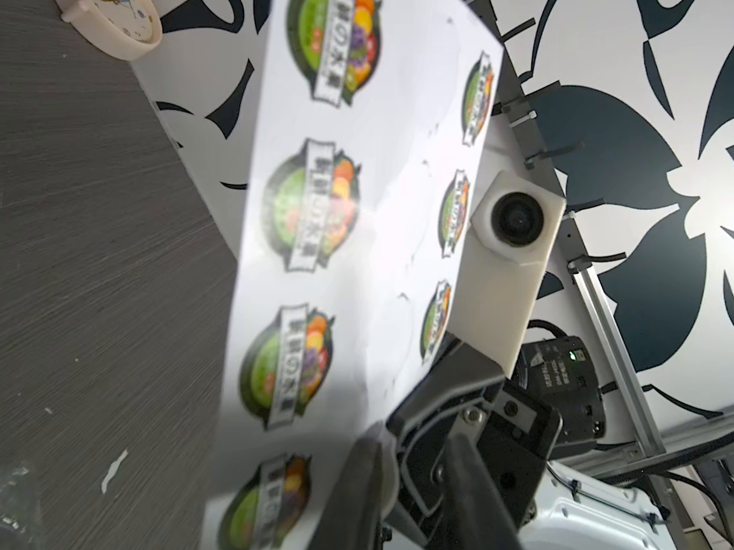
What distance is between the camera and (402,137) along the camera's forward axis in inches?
3.31

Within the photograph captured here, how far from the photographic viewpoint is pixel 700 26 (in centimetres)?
45.9

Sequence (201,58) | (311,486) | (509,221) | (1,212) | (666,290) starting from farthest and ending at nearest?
(201,58) → (666,290) → (1,212) → (509,221) → (311,486)

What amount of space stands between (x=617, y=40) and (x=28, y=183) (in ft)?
2.166

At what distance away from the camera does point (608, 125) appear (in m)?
0.523

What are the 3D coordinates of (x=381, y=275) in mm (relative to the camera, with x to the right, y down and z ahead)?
(4, 0, 92)

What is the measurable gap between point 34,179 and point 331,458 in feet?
1.494

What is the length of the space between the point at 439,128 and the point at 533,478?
0.458 ft

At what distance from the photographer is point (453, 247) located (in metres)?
0.114

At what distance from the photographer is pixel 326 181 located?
7.6 cm

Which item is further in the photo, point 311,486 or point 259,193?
point 311,486

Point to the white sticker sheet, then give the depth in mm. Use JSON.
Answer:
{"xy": [378, 148], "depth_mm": 81}

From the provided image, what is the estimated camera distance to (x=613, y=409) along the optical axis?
65.7 centimetres

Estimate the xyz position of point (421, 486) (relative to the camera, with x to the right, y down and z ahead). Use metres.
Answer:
(0.018, 0.062, 0.143)

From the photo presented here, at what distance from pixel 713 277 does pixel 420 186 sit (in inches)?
26.05

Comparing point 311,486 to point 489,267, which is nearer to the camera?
point 311,486

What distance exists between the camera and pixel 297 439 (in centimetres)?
8.9

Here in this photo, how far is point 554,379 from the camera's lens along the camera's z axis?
0.742 ft
